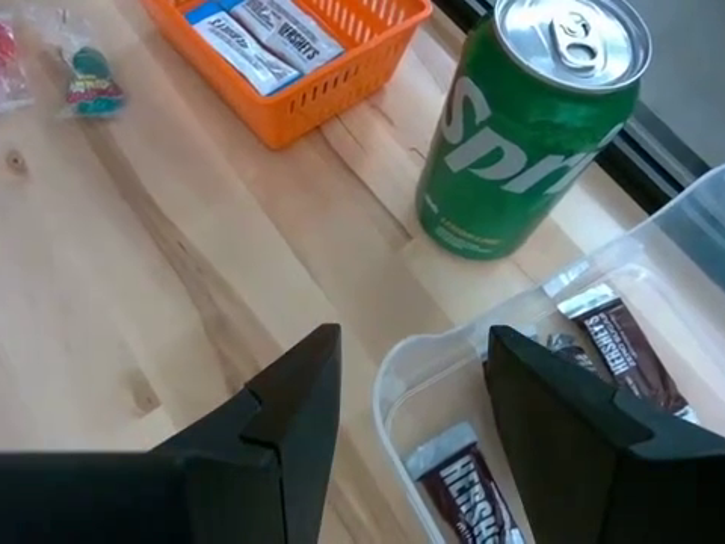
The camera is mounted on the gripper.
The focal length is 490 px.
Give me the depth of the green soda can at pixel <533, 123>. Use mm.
About 160 mm.
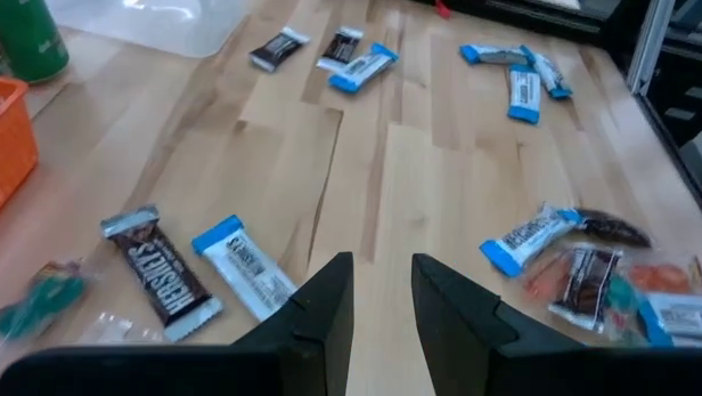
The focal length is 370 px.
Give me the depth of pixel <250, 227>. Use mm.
About 256 mm.
